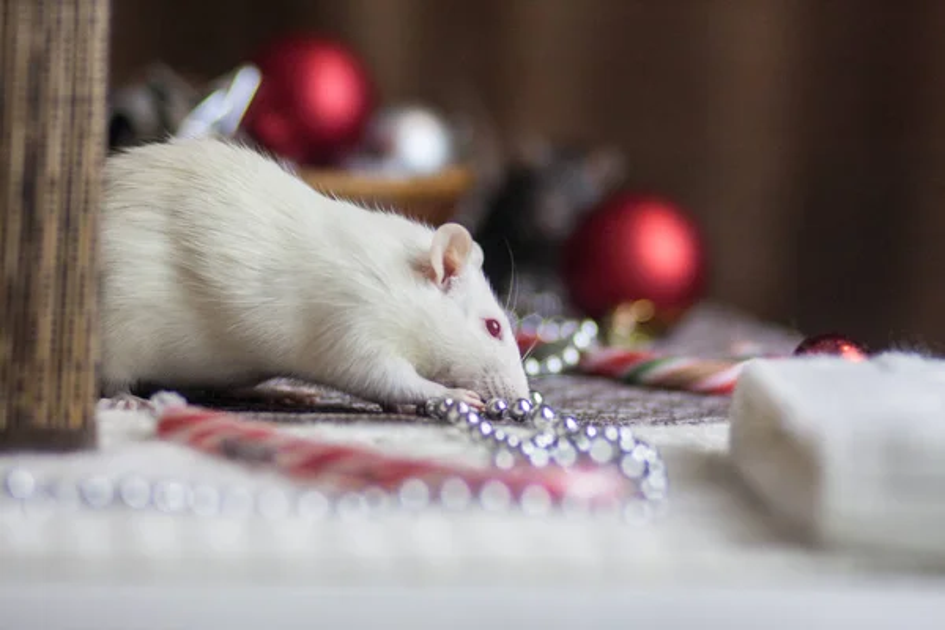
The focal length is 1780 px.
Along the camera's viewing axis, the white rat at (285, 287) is 61.8 cm out.
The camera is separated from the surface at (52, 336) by 51.0 cm.
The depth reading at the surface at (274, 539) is 47.1 cm.
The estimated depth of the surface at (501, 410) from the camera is 61.9 cm.
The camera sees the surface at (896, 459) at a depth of 47.2 cm.
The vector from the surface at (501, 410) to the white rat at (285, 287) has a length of 8.6 cm.
